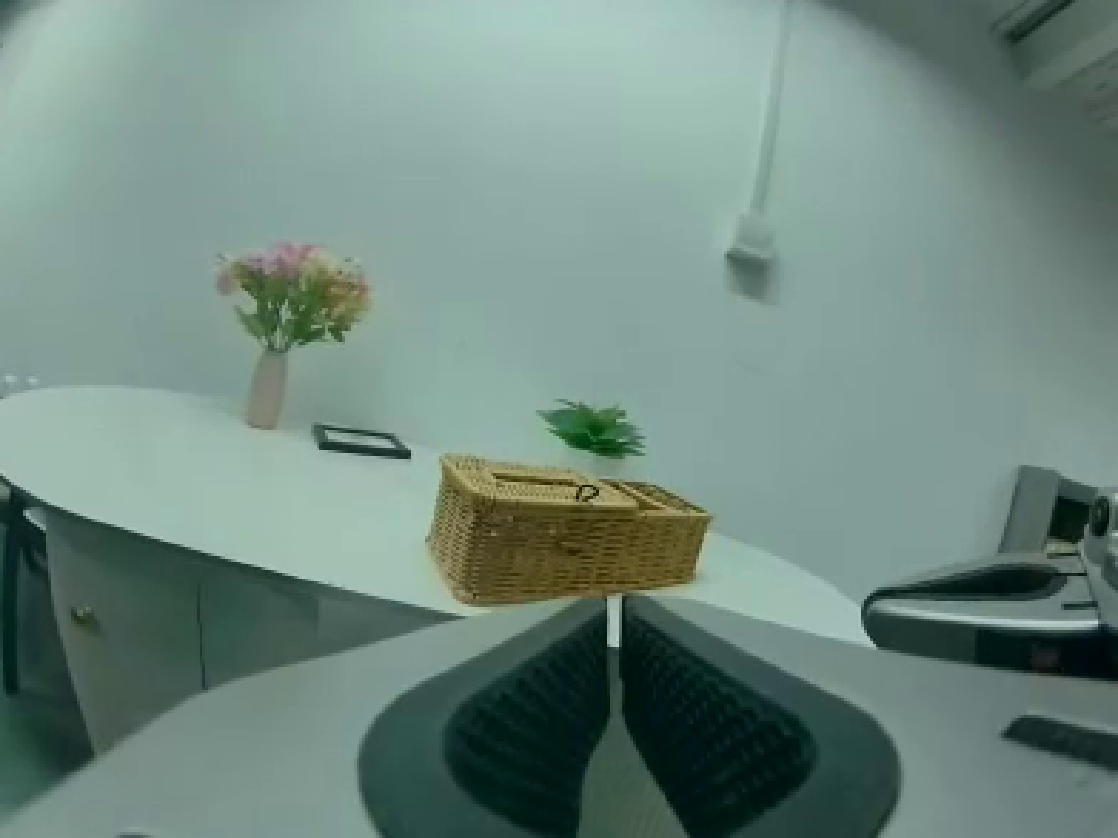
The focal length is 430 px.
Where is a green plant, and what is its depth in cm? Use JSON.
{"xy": [600, 428], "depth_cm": 72.3}
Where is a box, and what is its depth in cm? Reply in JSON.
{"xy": [566, 525], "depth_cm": 39.2}
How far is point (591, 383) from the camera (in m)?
0.882
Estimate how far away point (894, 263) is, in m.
0.974
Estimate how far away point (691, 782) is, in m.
0.070
